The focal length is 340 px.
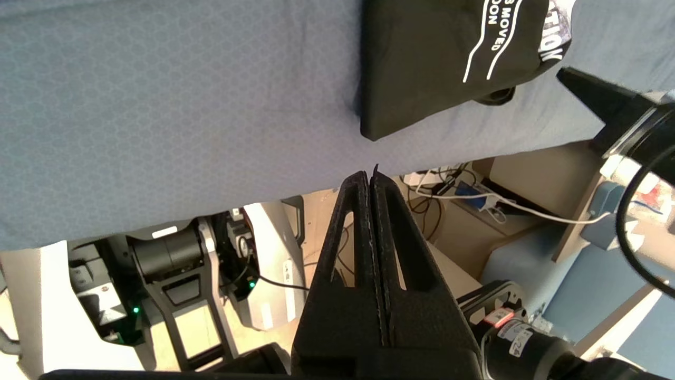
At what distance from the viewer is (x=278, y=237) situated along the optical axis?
73.2cm

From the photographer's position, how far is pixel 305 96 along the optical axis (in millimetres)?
275

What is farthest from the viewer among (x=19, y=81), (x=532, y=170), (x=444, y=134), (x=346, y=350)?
(x=532, y=170)

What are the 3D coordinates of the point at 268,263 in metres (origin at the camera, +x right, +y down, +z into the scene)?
(-0.149, 0.147, 0.748)

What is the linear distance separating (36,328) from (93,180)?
519 millimetres

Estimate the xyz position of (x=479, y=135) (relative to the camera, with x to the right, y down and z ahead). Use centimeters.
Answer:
(18.6, -7.9, 44.7)

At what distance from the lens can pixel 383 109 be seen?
29.4cm

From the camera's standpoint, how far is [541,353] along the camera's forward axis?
38.1 centimetres

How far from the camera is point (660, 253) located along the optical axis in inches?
46.07

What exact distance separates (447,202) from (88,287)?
1260 mm

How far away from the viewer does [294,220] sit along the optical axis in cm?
78.1

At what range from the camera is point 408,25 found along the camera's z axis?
0.261m

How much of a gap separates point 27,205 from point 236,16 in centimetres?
17.8

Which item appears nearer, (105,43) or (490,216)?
(105,43)

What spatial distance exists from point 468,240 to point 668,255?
2.103 ft

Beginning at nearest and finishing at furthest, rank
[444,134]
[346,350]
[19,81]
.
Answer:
1. [346,350]
2. [19,81]
3. [444,134]

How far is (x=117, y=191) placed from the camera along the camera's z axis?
0.788 ft

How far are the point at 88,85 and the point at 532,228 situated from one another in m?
1.400

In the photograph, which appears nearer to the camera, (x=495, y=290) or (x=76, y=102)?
(x=76, y=102)

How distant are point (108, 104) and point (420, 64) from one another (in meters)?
0.226

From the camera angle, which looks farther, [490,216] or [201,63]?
[490,216]

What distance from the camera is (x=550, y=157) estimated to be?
1147 millimetres

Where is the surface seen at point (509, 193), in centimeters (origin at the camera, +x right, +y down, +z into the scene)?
(67.5, -1.0, 133.9)
